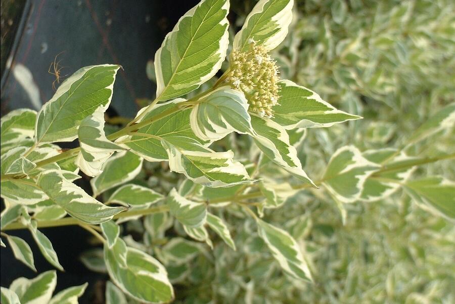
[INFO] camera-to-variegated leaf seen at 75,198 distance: 41 cm
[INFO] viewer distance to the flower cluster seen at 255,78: 41 cm
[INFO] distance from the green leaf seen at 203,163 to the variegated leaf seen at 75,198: 8 cm
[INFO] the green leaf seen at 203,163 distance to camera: 40 cm
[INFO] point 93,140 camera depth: 38 cm
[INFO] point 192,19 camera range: 40 cm
